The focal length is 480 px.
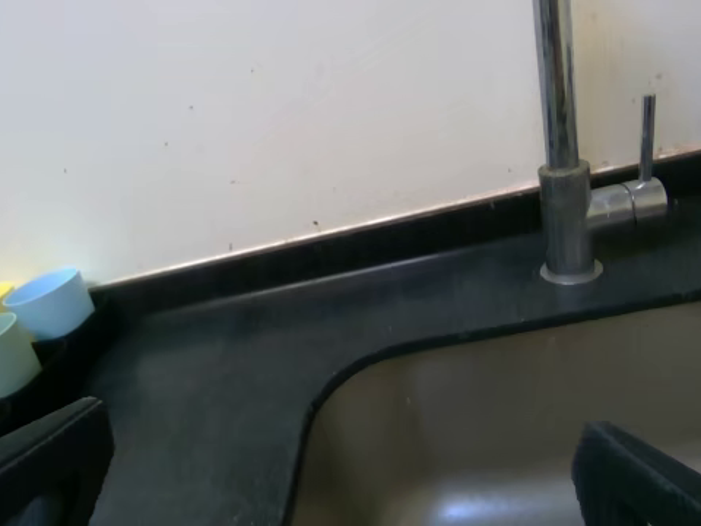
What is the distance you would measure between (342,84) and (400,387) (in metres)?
0.279

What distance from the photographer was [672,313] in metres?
0.365

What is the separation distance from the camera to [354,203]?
0.496 meters

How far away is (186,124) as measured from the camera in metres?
0.469

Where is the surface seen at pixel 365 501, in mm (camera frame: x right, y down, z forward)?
(12, 187, 372)

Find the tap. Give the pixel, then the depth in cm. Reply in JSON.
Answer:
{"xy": [557, 146], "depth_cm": 37.0}

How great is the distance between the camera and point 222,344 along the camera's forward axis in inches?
18.20

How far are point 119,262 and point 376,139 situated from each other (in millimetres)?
322

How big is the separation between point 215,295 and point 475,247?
0.289 meters

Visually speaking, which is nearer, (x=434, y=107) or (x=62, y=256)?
(x=434, y=107)

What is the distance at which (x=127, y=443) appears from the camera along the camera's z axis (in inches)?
14.82

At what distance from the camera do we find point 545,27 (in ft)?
1.117

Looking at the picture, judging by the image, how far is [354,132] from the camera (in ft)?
1.524

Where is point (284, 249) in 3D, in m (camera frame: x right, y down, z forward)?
(-0.071, -0.015, 0.510)

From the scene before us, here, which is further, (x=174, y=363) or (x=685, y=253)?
(x=174, y=363)

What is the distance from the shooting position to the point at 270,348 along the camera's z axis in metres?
0.435

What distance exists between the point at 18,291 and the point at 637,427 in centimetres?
61.6

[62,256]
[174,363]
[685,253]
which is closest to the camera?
[685,253]
